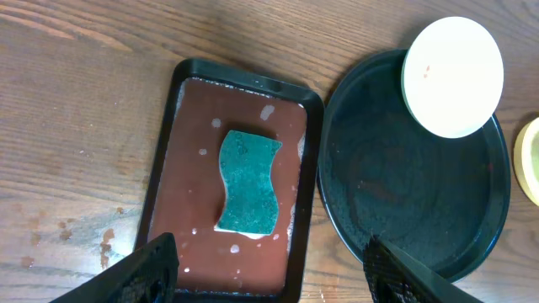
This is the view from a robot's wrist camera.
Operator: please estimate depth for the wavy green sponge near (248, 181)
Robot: 32.2 centimeters
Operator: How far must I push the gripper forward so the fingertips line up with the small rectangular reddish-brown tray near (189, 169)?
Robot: 21.6 centimeters
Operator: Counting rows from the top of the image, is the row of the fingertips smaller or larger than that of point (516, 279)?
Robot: smaller
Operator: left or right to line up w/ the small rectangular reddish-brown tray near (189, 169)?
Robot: left
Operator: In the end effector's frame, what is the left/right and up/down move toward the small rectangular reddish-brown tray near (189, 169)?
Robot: left by 9.8 centimeters and down by 9.2 centimeters
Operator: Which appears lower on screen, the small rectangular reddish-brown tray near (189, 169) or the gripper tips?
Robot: the gripper tips
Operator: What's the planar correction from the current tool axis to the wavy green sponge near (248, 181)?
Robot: left by 2.7 centimeters and down by 10.0 centimeters
